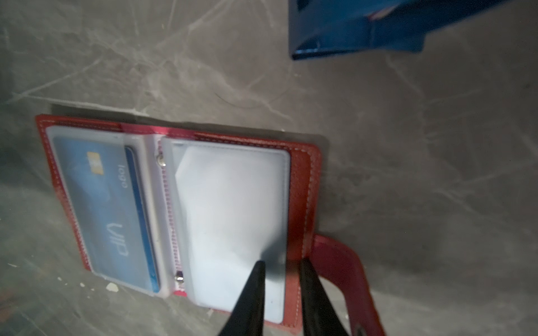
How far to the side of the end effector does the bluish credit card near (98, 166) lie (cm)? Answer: left: 8.6
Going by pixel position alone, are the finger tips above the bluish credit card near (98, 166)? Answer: no
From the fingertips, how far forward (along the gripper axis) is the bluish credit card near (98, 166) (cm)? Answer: 1.7
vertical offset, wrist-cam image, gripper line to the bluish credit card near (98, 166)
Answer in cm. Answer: up: 4.7
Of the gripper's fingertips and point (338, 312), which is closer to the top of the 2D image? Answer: the gripper's fingertips
